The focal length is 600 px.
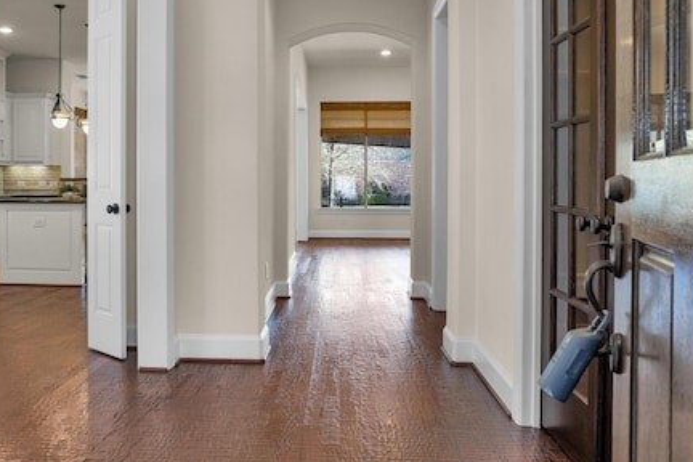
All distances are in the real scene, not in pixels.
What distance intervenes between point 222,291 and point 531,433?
182cm

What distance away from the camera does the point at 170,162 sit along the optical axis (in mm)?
3306

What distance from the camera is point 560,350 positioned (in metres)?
0.98

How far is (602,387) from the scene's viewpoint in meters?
2.08

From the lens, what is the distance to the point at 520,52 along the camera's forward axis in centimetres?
260

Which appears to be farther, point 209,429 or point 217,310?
point 217,310

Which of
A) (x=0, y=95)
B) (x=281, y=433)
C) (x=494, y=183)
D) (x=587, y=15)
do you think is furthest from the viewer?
(x=0, y=95)

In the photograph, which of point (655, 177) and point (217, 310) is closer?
point (655, 177)

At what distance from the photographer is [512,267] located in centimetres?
275

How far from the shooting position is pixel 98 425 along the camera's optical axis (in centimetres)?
253

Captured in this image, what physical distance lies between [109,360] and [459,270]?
7.10 ft

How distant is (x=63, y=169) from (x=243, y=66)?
660 cm

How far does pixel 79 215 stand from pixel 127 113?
8.40 feet

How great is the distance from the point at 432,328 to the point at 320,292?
1625mm

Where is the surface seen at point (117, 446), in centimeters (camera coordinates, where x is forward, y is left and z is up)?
(233, 91, -86)

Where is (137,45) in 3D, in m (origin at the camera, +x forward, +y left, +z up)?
(3.46, 1.27, 1.12)

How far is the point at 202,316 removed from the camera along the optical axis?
3.52 meters

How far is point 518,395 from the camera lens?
271cm

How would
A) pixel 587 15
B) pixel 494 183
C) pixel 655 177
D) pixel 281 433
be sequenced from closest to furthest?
pixel 655 177 < pixel 587 15 < pixel 281 433 < pixel 494 183

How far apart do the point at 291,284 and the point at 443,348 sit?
2.59 metres

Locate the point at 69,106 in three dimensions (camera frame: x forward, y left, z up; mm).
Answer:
(8578, 4175, 1874)

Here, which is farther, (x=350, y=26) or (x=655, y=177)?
(x=350, y=26)

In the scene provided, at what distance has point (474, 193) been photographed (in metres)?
3.48
